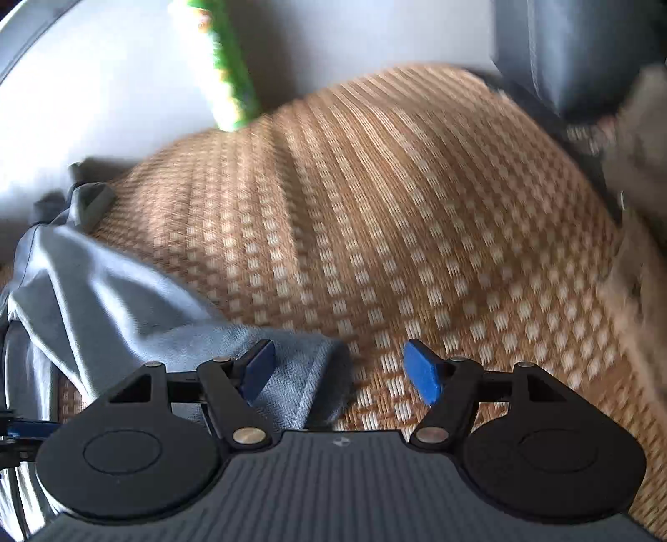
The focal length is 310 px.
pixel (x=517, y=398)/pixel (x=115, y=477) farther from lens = pixel (x=517, y=398)
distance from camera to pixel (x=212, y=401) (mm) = 70
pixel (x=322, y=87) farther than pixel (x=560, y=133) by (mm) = 123
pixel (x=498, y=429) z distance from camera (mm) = 55
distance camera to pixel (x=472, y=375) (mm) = 83
